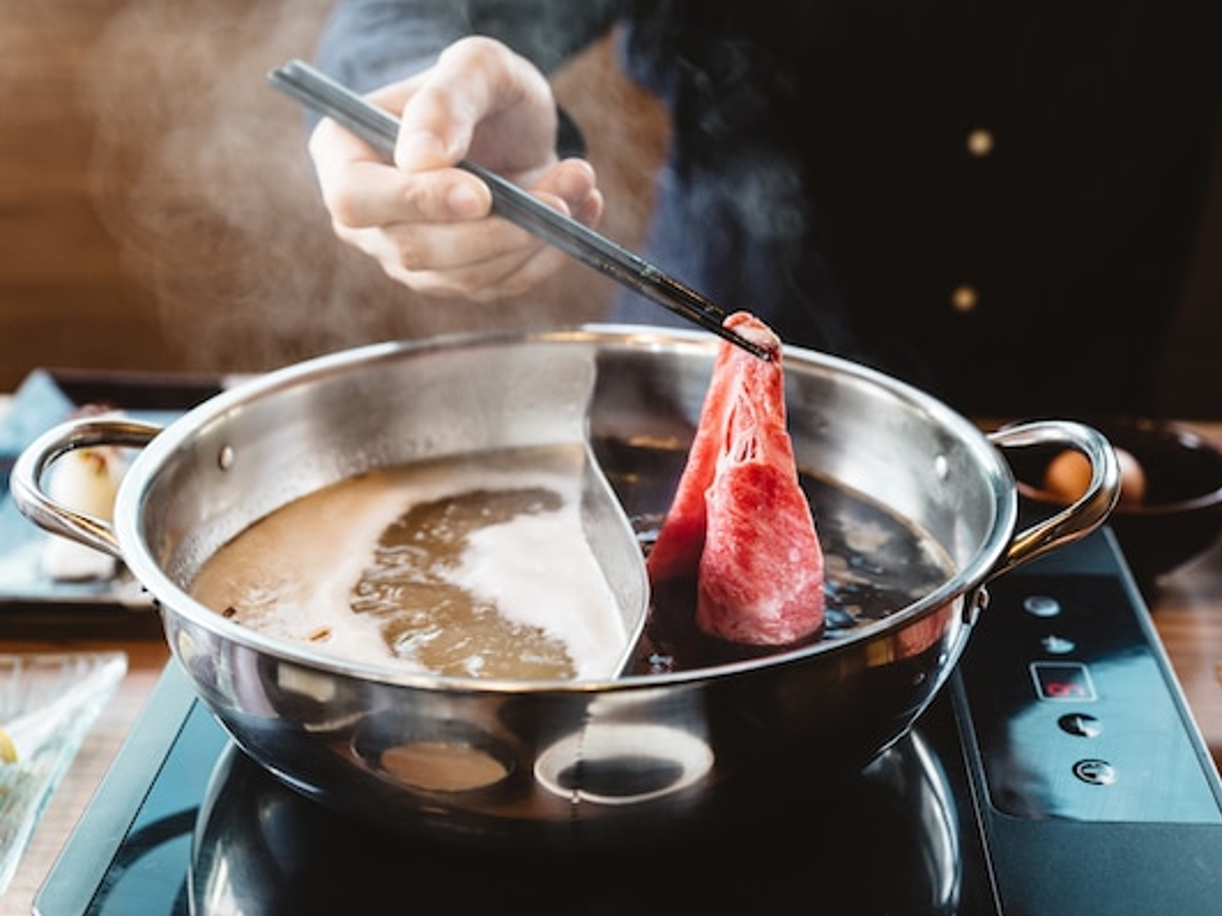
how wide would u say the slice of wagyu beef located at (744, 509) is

5.1 cm

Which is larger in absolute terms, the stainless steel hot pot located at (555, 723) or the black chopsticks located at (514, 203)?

the stainless steel hot pot

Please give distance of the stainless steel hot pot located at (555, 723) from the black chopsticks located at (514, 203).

24.6 cm

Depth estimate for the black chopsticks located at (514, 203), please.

77.5 cm

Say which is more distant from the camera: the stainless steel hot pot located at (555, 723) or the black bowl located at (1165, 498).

the black bowl

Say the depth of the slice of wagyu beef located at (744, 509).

71.6 cm

